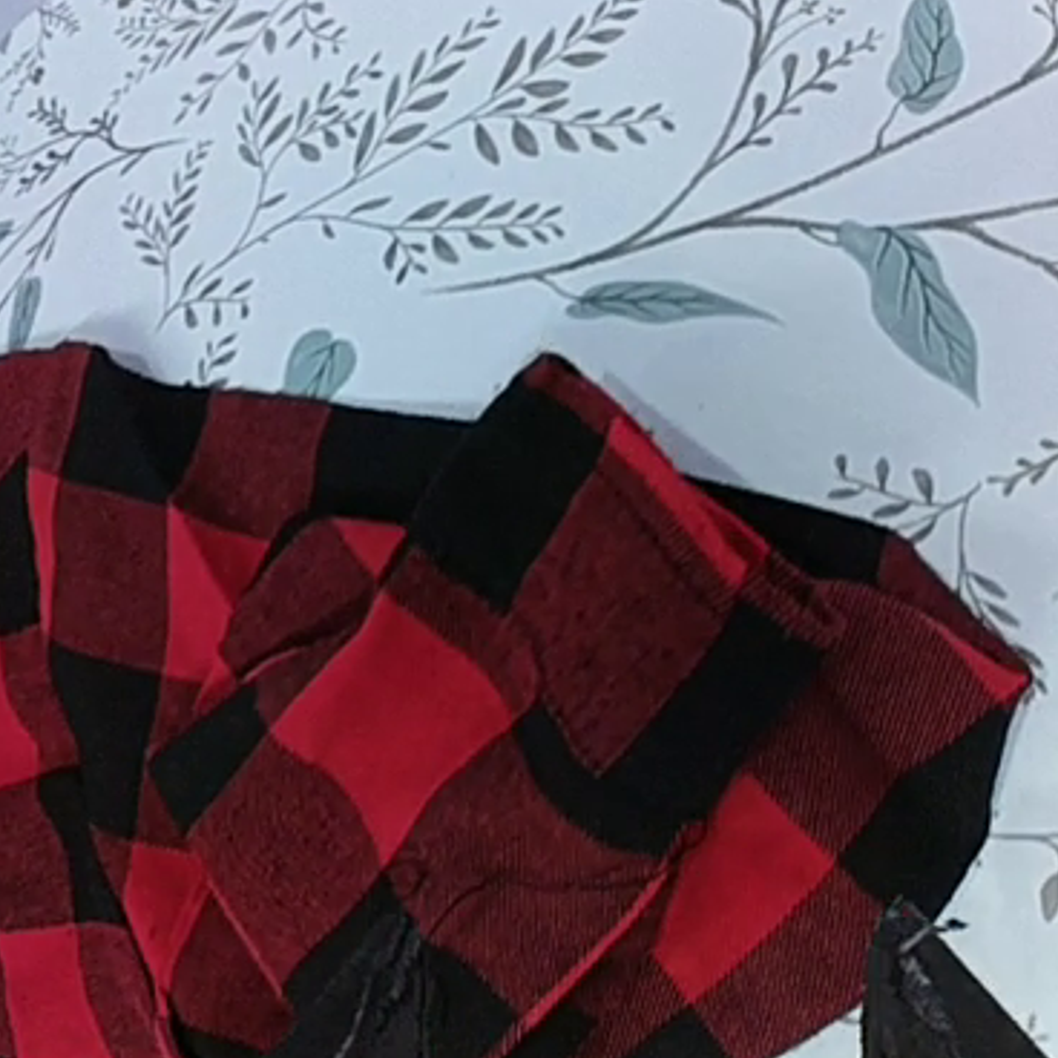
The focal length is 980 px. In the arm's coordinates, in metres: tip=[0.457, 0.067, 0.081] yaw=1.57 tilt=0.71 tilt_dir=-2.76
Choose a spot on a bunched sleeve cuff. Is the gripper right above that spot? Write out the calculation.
Bunched sleeve cuff: at (656, 688)
Where the gripper would land: (746, 857)
Gap right in the image ≈ -0.011 m
Gap up in the image ≈ 0.027 m
Image right, in the arm's axes = (cos(yaw), sin(yaw)) = (cos(1.57), sin(1.57)) = (0.001, 1.000)
Image up, in the arm's axes = (-sin(yaw), cos(yaw)) = (-1.000, 0.001)
Move = gap right · image right + gap up · image up = -0.011 · (0.001, 1.000) + 0.027 · (-1.000, 0.001) = (-0.027, -0.011) m
New position = tip + move = (0.457, 0.067) + (-0.027, -0.011) = (0.430, 0.056) m
Distance to move = √((-0.027)² + (-0.011)²) = 0.029 m
Lined up (within 0.02 m)? 0.029 ≥ 0.02, so no
